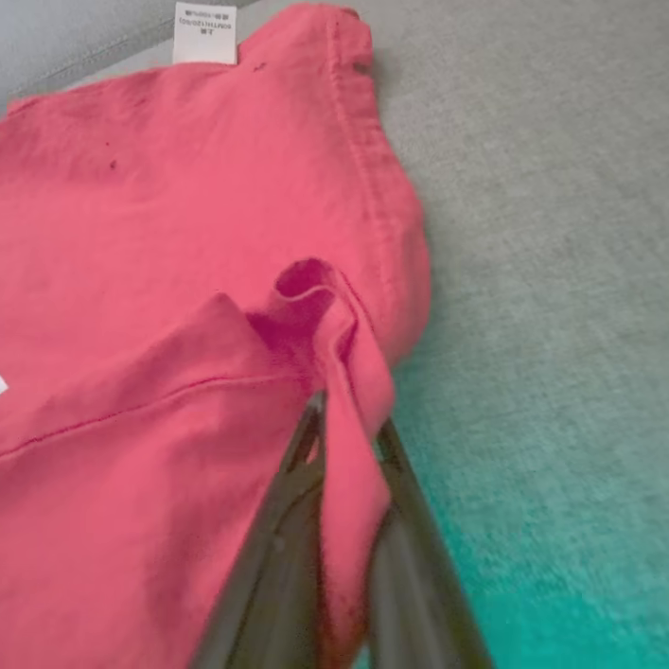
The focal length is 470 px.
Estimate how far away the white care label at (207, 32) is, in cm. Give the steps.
Actual span ~ 2.7 cm
Opposite edges: (174, 32), (236, 33)
Span in pixels = sqrt((236 - 174)**2 + (33 - 32)**2) = 62 px
Depth = focal length * actual span / span in pixels = 470 * 2.7 / 62 = 20.5 cm
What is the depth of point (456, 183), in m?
0.145
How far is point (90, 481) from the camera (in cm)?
11.5
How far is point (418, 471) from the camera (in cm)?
10.9
